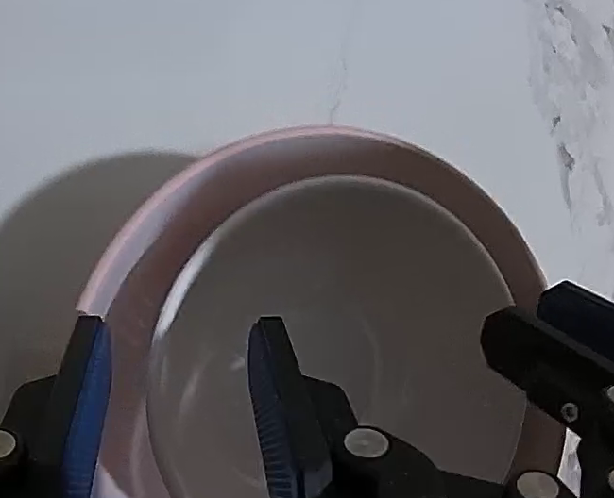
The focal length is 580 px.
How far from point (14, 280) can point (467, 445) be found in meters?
0.16

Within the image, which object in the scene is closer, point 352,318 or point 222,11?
point 352,318

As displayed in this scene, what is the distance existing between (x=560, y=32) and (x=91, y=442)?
387mm

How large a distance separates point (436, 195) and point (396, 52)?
0.14 metres

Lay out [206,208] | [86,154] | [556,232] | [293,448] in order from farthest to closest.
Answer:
[556,232], [86,154], [206,208], [293,448]

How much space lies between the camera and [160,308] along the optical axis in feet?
0.45

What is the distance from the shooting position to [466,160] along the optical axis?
11.27 inches

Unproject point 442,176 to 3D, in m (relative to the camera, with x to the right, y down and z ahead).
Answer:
(0.041, -0.020, 0.169)

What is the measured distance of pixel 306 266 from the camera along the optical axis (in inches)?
6.53

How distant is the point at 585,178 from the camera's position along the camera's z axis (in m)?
0.33

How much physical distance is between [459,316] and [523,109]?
19.1 cm

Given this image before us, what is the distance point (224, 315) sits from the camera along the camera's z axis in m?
0.16

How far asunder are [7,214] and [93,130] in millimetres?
49

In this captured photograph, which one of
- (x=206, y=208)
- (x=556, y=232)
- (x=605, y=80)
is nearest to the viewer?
(x=206, y=208)

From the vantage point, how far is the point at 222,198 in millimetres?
144

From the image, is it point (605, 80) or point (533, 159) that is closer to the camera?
point (533, 159)

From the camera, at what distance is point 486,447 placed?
16.7cm

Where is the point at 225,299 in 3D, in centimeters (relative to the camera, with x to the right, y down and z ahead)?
(-2.2, 1.4, 15.7)

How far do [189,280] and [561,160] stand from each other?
0.26 meters

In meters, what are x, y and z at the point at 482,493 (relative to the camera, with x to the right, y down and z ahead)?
(0.028, 0.037, 0.081)

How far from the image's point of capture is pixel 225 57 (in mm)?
246

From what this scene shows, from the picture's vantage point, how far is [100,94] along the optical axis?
21.8 cm

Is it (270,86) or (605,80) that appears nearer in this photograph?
(270,86)
